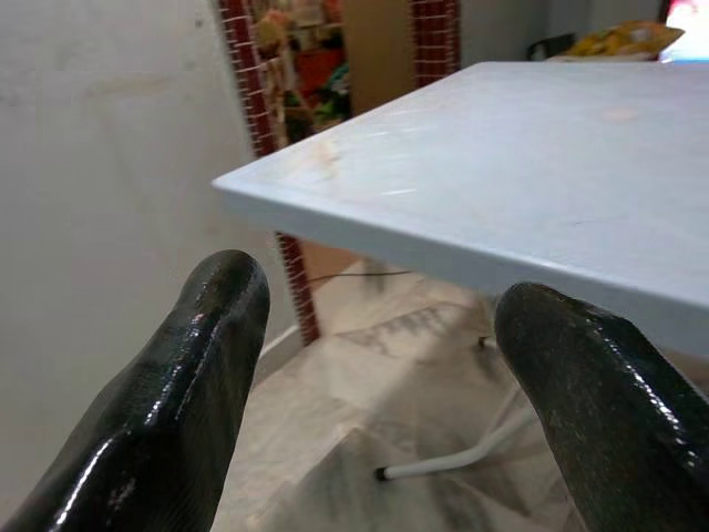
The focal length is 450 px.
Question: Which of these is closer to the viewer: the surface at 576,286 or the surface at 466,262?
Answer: The surface at 576,286 is in front.

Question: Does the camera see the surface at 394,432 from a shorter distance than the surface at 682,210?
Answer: no

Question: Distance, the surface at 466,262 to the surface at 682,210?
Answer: 16.8cm or so.

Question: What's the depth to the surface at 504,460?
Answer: It's about 95.7cm away.

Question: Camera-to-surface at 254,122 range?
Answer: Depth: 105.7cm.

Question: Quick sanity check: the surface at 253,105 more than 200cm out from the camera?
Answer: no

